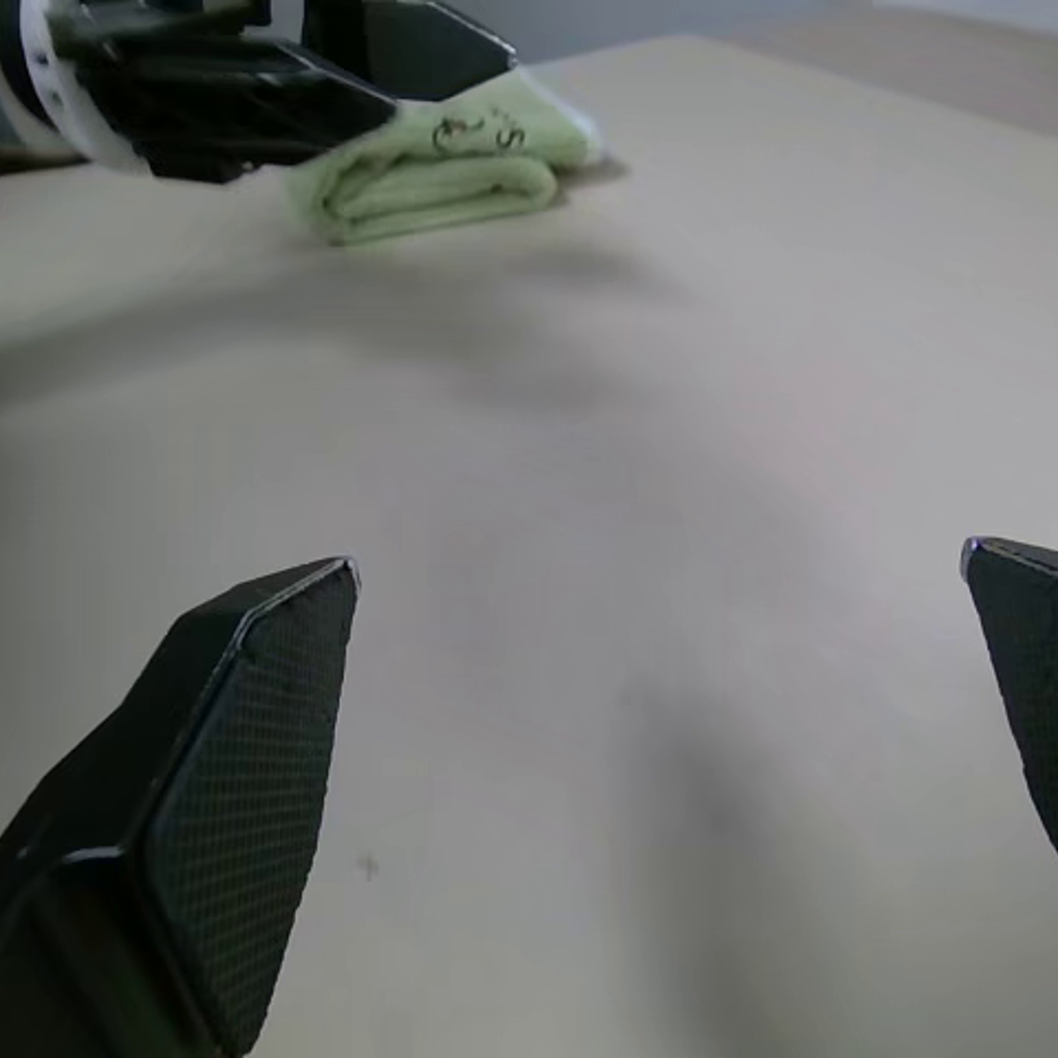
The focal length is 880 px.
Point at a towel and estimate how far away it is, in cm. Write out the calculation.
Position in the image: (474, 155)
Opposite edges: (299, 206), (588, 121)
Span in pixels = √((588 - 299)² + (206 - 121)²) = 301 px
Physical span ≈ 15.4 cm
Distance = focal length · physical span / span in pixels = 880 · 15.4 / 301 = 45.0 cm
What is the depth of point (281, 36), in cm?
26.7
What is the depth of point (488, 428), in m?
0.289
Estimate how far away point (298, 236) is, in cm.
44.4
